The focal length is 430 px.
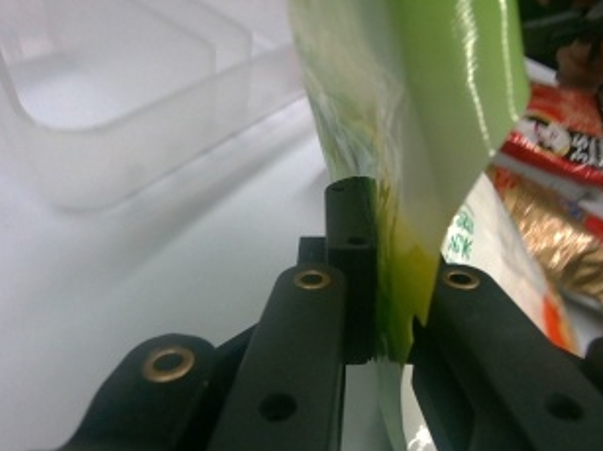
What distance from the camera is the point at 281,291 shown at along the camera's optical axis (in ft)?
0.24

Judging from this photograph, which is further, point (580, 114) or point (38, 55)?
point (580, 114)

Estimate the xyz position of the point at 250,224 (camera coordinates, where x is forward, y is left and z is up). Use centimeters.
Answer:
(21.6, 2.5, 0.0)

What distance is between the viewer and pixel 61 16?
25.0cm

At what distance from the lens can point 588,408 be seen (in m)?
0.05

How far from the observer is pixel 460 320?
0.07m

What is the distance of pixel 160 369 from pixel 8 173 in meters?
0.18

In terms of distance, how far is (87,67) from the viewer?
0.26 metres

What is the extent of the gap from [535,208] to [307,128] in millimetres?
148

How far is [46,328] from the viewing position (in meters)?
0.16

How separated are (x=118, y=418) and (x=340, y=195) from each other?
0.07 meters

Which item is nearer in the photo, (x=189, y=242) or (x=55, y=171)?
(x=55, y=171)

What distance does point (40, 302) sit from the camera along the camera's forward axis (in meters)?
0.17

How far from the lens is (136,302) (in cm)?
17.3

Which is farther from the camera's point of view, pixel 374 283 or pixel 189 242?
pixel 189 242

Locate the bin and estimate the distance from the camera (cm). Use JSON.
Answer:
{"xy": [105, 108], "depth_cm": 25.0}

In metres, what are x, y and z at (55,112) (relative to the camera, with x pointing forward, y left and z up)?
(0.238, 0.131, 0.061)

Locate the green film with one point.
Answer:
(409, 128)

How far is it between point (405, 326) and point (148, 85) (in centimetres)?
21.4
